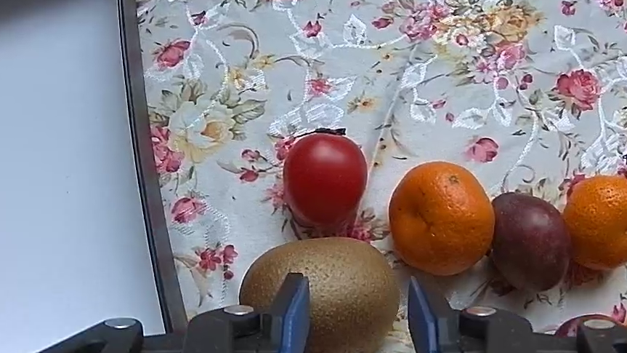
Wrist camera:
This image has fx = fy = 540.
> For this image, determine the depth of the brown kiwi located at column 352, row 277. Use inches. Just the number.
6.7
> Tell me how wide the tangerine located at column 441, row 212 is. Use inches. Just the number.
1.5
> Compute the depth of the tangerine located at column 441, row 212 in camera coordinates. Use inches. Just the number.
7.5
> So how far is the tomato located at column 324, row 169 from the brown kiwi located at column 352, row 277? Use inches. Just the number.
1.9
